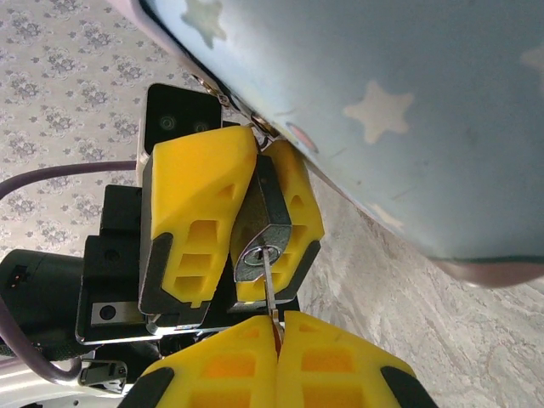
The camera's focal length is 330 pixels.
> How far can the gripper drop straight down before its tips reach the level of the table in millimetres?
137 mm
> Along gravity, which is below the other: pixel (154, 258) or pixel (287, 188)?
pixel (287, 188)
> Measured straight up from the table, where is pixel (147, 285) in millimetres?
176 mm
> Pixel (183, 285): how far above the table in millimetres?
165 mm
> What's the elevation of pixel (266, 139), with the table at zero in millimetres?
141 mm
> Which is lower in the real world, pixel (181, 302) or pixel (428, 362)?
pixel (428, 362)
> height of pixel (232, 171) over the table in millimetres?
152 mm
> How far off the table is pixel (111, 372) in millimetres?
221 mm
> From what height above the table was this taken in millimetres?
156 mm
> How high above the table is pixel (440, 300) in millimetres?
0 mm
